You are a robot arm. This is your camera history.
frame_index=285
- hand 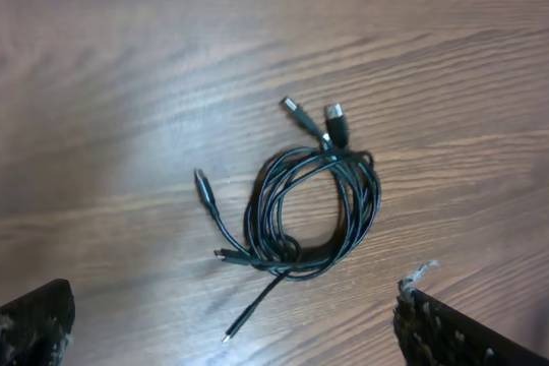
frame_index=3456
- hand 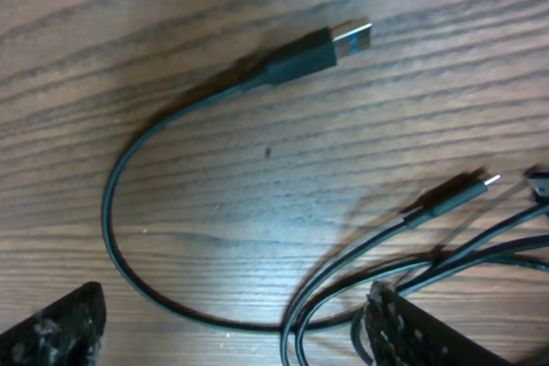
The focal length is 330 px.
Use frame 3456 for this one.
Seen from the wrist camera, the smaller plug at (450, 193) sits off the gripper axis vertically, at 0.4 cm up.
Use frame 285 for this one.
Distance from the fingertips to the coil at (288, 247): 22.7 cm.
